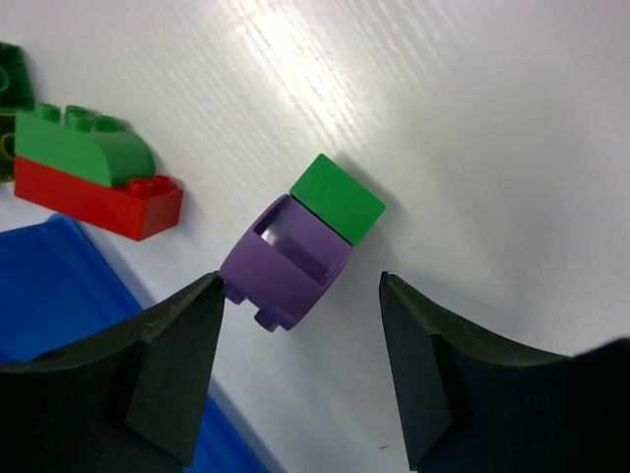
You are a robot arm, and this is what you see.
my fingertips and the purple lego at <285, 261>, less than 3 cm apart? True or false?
true
